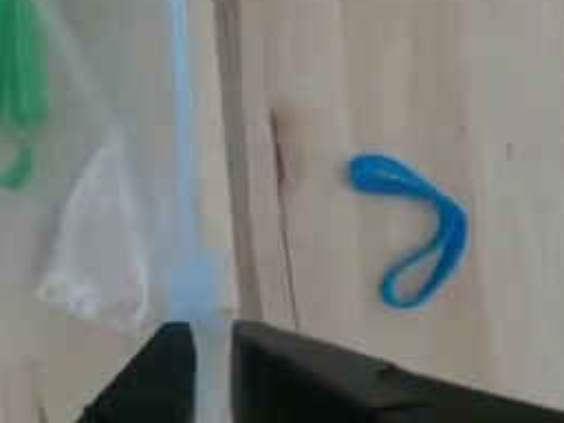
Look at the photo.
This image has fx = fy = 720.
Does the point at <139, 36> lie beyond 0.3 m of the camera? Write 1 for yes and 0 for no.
0
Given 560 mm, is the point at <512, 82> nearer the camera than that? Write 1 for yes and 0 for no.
1
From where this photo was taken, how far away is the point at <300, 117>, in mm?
248 mm
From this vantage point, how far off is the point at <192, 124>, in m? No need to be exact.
0.24 m
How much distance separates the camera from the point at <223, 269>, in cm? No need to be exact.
24 cm
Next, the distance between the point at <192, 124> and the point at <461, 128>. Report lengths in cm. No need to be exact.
10 cm
